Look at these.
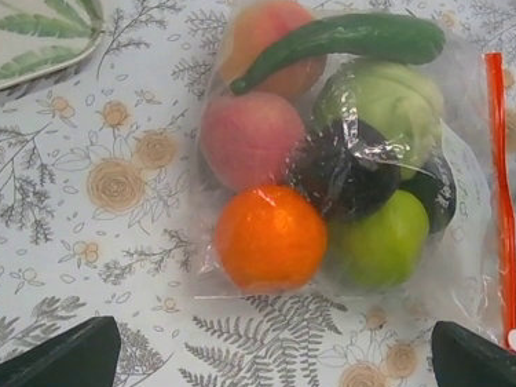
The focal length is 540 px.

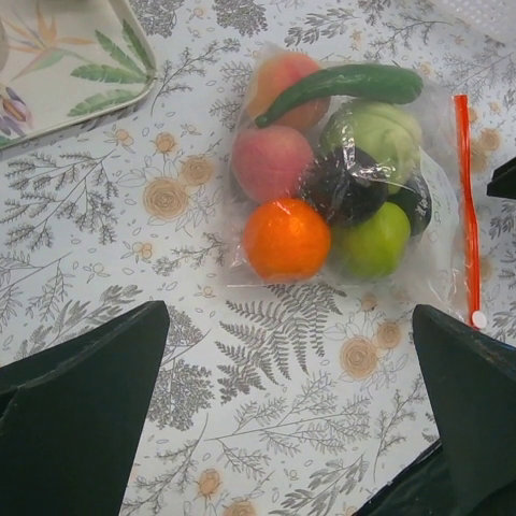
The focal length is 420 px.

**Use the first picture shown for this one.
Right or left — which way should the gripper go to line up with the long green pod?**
right

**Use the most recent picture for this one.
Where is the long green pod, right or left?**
right

